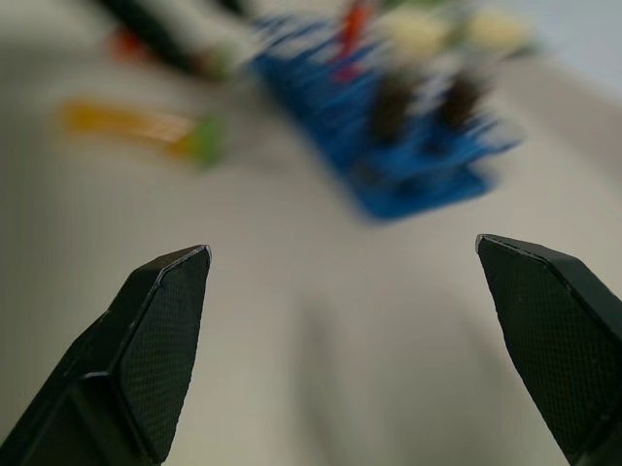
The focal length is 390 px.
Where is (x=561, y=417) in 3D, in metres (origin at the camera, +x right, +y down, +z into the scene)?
(0.046, 0.033, 0.069)

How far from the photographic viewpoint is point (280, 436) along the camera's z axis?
15.3 centimetres

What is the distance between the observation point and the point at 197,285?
93 millimetres

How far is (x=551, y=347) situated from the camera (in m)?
0.072

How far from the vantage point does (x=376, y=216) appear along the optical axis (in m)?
0.258

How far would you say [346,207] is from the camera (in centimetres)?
26.2

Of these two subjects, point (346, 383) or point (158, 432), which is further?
point (346, 383)

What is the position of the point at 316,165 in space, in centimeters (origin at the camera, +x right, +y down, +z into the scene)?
(0.8, -5.1, 29.0)

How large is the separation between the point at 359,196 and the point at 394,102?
0.069 meters

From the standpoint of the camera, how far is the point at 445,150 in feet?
0.847

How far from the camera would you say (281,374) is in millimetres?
172

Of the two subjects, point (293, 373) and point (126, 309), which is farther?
point (293, 373)

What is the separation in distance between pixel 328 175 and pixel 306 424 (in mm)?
176

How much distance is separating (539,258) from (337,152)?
0.685 ft

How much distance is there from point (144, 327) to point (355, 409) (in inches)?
5.06

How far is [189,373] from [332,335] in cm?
11.5

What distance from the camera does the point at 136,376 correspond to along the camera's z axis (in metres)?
0.061

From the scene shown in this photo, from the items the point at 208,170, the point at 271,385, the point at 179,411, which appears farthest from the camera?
the point at 208,170

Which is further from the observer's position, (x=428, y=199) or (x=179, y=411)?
(x=428, y=199)

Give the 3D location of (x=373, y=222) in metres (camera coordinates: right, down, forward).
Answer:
(0.044, -0.007, 0.253)

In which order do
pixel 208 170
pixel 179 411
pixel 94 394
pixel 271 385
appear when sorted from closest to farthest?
pixel 94 394 → pixel 179 411 → pixel 271 385 → pixel 208 170

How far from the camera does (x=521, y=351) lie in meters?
0.082

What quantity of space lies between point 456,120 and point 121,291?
245 mm
